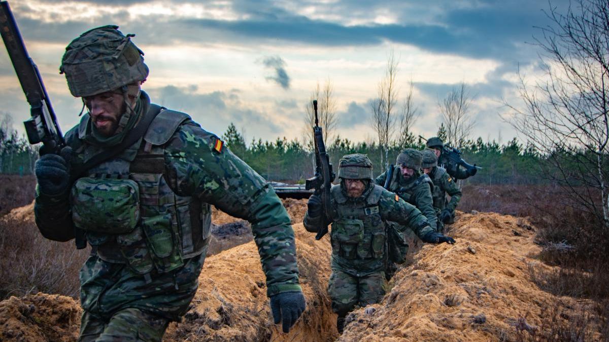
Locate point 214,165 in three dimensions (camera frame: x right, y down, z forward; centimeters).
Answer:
(-49, -3, 294)

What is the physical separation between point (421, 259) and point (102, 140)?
21.8 ft

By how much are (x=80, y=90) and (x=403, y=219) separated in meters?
4.89

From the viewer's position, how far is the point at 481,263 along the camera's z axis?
734 cm

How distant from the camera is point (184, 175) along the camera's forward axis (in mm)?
2941

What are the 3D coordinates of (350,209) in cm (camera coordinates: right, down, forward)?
(61, 50, 719)

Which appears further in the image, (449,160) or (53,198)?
(449,160)

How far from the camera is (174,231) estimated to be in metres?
2.99

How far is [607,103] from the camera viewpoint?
9.28 meters

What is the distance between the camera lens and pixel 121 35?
3135mm

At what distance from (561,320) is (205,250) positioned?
10.9 feet

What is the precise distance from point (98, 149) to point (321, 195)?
429 centimetres

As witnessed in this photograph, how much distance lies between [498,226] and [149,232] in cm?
1315

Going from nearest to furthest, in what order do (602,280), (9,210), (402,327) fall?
1. (402,327)
2. (602,280)
3. (9,210)

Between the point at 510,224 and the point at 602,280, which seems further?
the point at 510,224

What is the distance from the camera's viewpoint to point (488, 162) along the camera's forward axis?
61.1 meters

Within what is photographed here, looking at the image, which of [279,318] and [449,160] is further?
[449,160]

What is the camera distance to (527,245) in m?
11.8

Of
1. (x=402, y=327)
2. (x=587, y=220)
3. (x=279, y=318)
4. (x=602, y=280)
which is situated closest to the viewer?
(x=279, y=318)

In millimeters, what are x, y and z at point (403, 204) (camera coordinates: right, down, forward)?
(1293, 445, 7102)

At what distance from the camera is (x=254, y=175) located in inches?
120

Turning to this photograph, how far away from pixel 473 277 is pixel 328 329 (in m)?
2.40

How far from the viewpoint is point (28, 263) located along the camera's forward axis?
6.49 meters
